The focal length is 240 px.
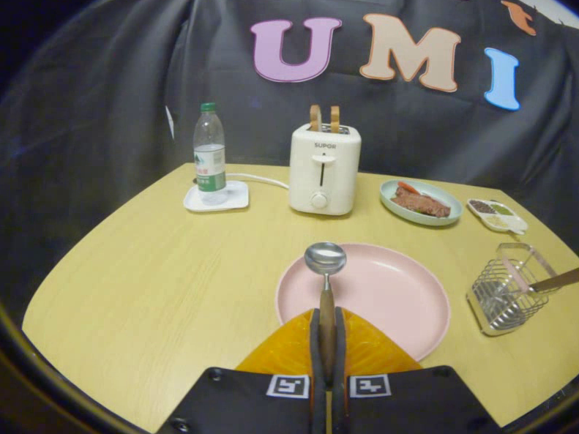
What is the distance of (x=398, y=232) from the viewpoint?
40.9 centimetres

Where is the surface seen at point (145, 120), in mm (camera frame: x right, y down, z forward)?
(-518, -371, 653)

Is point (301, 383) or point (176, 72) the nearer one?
point (301, 383)

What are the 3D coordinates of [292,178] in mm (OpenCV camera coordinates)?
(4, -79, 425)

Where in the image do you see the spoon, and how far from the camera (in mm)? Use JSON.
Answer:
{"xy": [326, 266], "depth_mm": 225}

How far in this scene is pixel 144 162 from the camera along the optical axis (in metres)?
0.721

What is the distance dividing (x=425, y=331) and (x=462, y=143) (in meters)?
0.756

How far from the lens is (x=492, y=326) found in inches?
6.90

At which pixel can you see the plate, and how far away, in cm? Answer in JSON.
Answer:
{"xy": [399, 302], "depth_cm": 25.0}

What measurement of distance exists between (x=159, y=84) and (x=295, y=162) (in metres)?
0.678

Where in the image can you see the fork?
[557, 280]

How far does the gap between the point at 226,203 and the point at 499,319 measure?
0.507m

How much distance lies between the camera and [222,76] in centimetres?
66.1

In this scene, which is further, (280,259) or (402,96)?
(402,96)

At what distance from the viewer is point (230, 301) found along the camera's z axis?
0.269m

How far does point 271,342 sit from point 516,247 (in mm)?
311

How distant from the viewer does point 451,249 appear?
35.8cm

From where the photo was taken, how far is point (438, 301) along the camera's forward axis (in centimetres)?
22.6

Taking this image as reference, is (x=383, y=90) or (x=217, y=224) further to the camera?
(x=383, y=90)

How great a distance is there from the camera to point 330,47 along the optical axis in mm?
563
